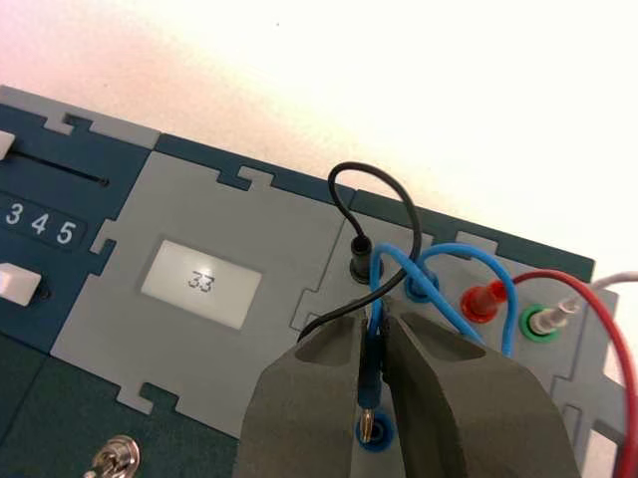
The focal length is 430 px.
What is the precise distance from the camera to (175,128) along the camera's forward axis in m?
0.319

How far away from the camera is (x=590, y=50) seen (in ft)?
0.924

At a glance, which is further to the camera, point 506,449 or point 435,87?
point 435,87

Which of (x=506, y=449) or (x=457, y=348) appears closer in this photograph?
(x=506, y=449)

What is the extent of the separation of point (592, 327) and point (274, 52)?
28.1cm

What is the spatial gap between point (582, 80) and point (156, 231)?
0.286m

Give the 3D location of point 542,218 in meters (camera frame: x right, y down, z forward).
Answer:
(0.140, -0.013, 0.255)

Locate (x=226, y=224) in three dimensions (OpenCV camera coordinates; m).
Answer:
(-0.040, -0.006, 0.191)

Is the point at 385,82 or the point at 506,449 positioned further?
the point at 385,82

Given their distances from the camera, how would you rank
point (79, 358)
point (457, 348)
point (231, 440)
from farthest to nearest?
point (79, 358) → point (231, 440) → point (457, 348)

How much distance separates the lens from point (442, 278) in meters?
0.168

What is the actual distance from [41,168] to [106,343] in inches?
3.77

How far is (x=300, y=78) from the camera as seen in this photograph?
0.313 m

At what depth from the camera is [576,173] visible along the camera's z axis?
0.849 ft

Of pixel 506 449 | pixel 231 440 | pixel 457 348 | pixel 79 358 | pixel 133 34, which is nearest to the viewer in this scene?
pixel 506 449

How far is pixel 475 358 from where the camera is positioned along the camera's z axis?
89 mm

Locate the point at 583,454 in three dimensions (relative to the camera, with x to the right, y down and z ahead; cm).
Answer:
(9.3, 7.6, 14.2)

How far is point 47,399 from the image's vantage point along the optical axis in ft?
0.600

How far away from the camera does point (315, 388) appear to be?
0.077 meters

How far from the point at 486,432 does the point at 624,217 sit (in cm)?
24.3

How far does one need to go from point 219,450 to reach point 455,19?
0.315 meters

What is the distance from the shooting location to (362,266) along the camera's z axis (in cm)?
16.0

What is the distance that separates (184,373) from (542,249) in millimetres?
153
